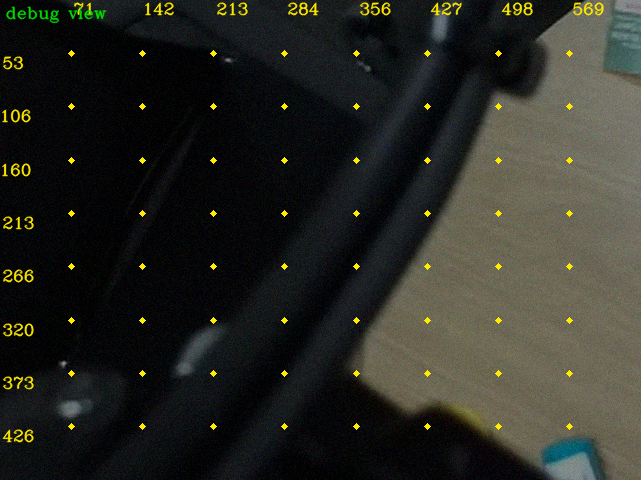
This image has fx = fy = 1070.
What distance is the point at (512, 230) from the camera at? 631 mm
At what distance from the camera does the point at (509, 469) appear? 92 mm
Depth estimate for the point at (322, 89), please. 860 mm
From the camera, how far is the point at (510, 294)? 633 mm
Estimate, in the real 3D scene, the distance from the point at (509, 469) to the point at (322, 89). 780 mm
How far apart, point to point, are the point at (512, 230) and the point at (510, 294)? 38 mm
